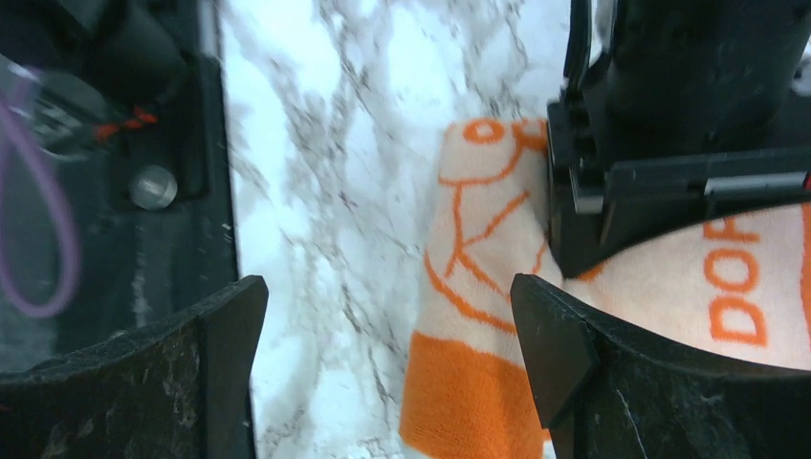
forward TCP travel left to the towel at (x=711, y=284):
0.03 m
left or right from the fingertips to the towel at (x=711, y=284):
right
